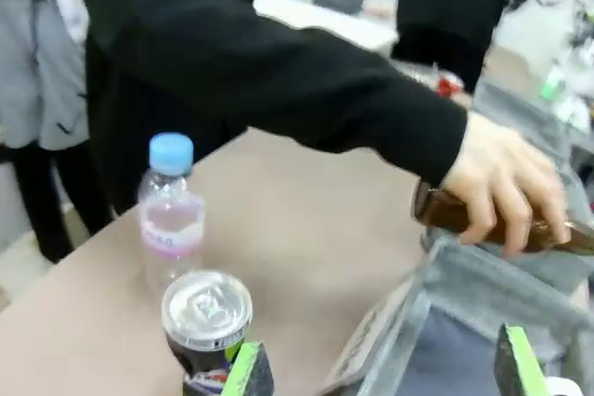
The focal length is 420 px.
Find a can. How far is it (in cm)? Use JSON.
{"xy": [207, 303], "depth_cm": 24.6}
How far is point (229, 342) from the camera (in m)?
0.235
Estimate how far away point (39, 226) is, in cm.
123.7
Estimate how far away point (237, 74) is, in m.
0.293
